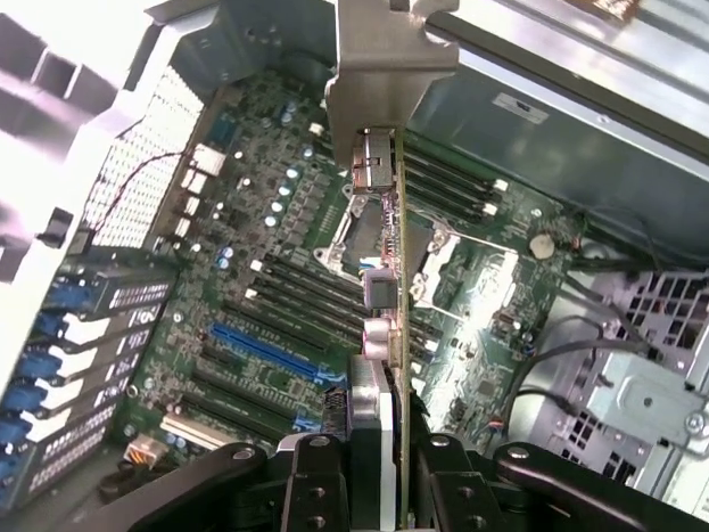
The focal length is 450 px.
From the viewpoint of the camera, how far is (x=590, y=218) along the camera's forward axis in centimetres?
36.4

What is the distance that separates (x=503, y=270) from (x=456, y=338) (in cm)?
7.5

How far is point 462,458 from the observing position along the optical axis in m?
0.100

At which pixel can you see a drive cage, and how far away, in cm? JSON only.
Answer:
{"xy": [642, 392], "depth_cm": 28.4}

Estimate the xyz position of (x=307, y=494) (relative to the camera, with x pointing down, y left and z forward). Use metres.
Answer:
(0.042, 0.009, 0.081)

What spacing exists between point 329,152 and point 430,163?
0.265 ft

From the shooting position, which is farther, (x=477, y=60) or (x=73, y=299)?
(x=73, y=299)

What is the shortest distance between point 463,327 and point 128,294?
24.6 centimetres

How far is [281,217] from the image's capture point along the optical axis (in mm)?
356

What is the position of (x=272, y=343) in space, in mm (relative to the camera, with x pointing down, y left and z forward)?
(62, 65, 356)

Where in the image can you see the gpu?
(384, 280)

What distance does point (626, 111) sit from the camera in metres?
0.214

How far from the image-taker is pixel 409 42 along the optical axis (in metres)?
0.095

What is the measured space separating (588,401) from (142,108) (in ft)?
1.015

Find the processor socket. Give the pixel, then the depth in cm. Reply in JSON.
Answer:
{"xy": [360, 228], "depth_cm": 35.6}

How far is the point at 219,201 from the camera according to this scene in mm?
354

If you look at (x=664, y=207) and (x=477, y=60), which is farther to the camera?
(x=664, y=207)

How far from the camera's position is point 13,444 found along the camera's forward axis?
0.246m

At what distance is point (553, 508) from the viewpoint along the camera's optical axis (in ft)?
0.302

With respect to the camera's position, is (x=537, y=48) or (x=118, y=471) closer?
(x=118, y=471)
